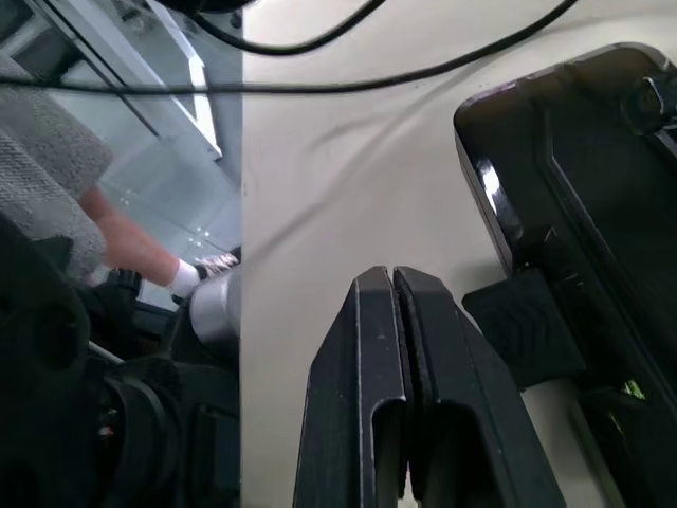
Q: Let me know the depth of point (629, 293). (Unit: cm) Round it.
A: 10 cm.
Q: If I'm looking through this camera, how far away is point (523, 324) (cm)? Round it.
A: 11 cm.
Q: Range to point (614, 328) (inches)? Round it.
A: 4 in.
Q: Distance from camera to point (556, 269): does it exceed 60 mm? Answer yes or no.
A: Yes.
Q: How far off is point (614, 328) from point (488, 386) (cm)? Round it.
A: 6 cm.
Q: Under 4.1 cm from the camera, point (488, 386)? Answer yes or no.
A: No.
